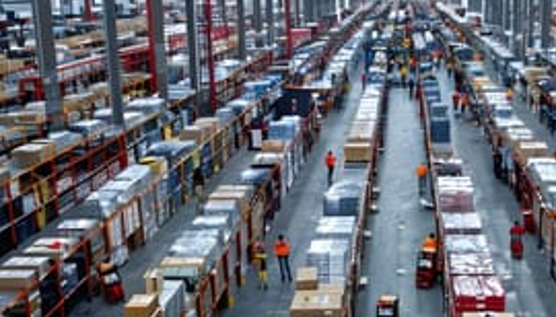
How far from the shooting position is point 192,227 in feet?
52.5

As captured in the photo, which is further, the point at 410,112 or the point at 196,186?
the point at 410,112

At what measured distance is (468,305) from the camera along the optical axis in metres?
11.8

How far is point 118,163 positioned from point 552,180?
13.6m

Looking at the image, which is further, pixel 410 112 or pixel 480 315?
pixel 410 112

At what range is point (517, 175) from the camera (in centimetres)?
2240

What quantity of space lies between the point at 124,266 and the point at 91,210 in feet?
5.55

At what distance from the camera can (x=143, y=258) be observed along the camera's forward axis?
62.5 ft

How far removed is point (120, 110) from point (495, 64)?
3340cm

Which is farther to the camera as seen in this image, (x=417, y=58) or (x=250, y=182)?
(x=417, y=58)

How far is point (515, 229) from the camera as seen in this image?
56.9ft

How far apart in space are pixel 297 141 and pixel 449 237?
1275 centimetres

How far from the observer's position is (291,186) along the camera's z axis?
2493 centimetres

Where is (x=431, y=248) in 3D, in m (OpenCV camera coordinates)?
(3.37, 1.97, 16.36)

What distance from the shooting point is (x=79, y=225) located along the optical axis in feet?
55.4

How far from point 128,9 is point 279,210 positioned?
53.0 metres

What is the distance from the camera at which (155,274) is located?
13.2m

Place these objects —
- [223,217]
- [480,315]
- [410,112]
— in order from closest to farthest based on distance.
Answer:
[480,315]
[223,217]
[410,112]

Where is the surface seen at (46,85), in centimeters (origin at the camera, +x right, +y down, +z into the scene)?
(-657, -210, 2338)

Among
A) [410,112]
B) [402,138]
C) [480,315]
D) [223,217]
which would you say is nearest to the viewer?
[480,315]

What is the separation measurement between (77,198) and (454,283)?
13.9m

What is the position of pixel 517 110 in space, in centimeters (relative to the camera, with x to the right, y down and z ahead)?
(1223, -250, 3754)

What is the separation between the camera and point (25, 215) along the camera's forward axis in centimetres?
2043
